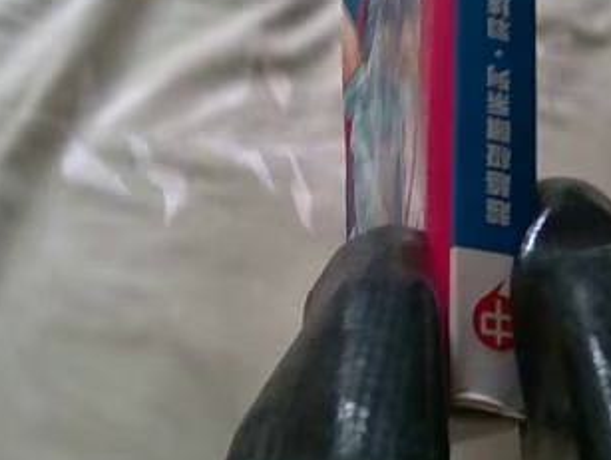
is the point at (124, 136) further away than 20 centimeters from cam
yes
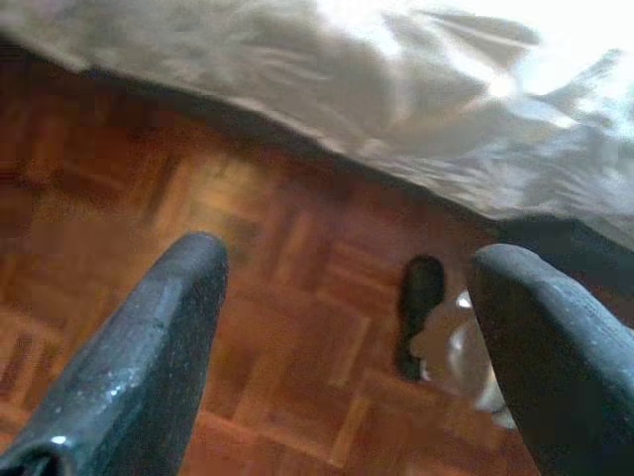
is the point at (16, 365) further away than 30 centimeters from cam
yes
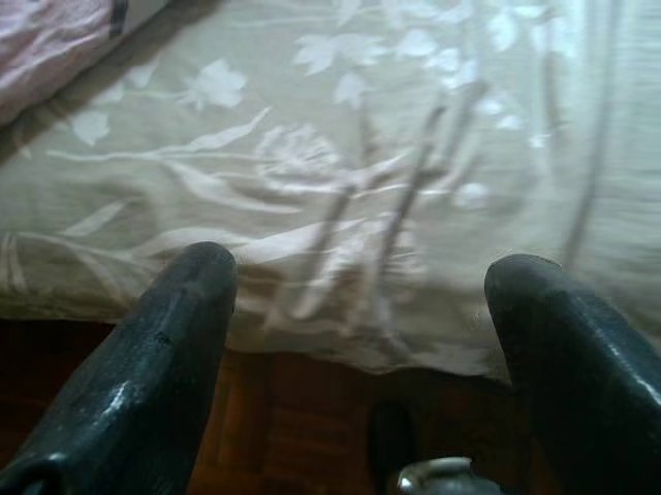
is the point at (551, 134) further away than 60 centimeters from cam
no
